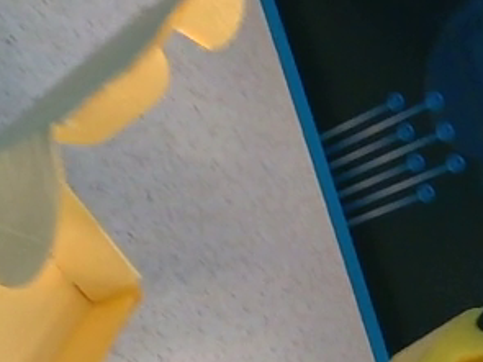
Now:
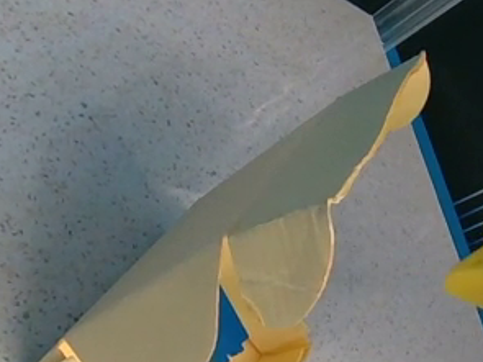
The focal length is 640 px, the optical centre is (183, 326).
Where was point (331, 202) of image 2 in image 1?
[58, 132]
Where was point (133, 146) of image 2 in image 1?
out of view
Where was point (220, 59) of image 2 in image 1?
out of view
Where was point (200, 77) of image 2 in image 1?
out of view
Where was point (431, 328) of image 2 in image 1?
[289, 267]
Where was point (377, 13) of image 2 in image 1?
out of view
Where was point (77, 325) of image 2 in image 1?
out of view
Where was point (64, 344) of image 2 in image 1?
out of view
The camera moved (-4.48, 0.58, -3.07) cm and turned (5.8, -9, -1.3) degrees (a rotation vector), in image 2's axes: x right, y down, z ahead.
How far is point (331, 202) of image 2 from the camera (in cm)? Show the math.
Same point in image 1: (58, 132)
Lens distortion: small
Without the rotation = (58, 132) rotated by (-5.8, 9, 1.3) degrees = (165, 202)
Disparity in x = 165 - 331 = -166 px
Pixels from centre = 165 - 183 = -18 px
Depth = (focal length * move right - pixels from centre * move ahead) / disparity = (640 * (-4.48) - (-18) * (-3.07)) / (-166) = (-2867.2 - 55.26) / (-166) = -2922.46 / (-166) = 17.6 cm
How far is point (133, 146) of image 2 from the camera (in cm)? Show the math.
Same point in image 1: out of view, so can't triangulate
Depth by eye ~ 40.7 cm
